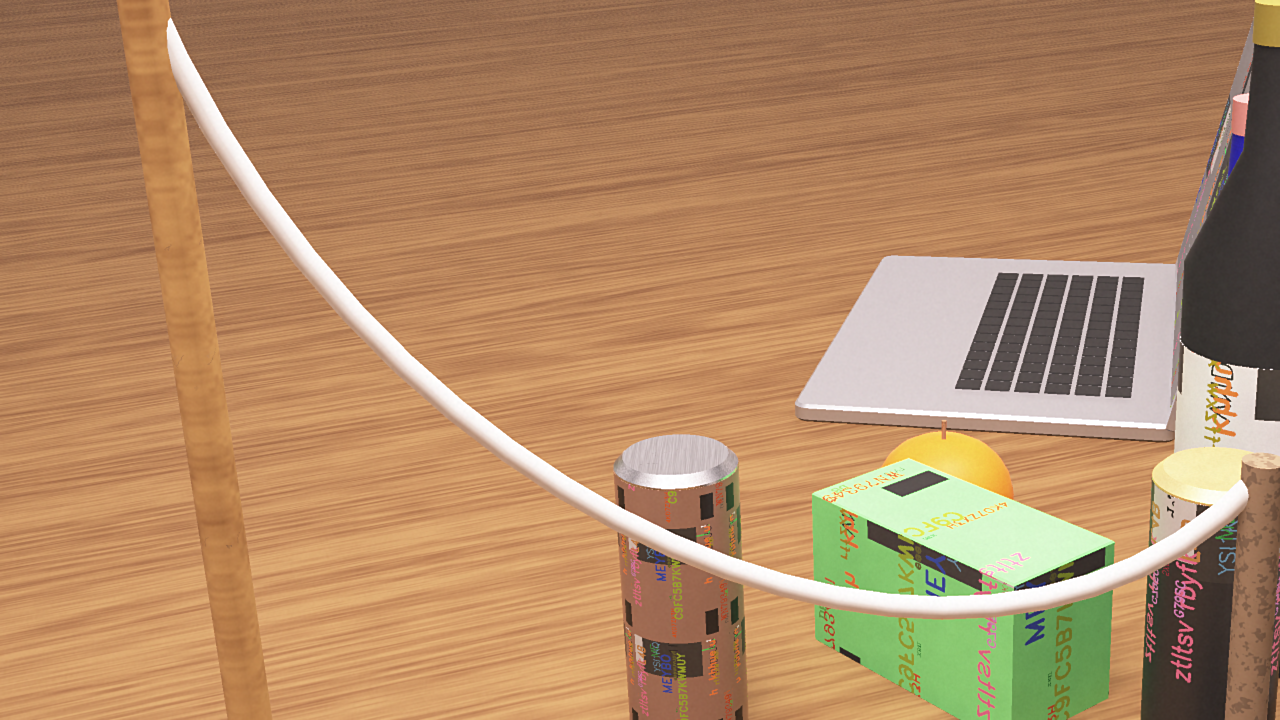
Could you figure out which of the spot at column 850, row 528 and the laptop at column 1019, row 338 is farther away?
(A) the spot at column 850, row 528
(B) the laptop at column 1019, row 338
B

How far into the scene is the can at column 677, row 597, counting from the camera?
(A) 71.6 cm
(B) 328.7 cm
(C) 704.3 cm
(D) 153.4 cm
A

Tell me how far into the scene the box at column 963, row 554 sits, measured from the camera.
(A) 74.2 cm
(B) 157.5 cm
A

Can you tell how far the spot at column 1254, row 701 is from the camera?
(A) 57.0 cm
(B) 82.1 cm
A

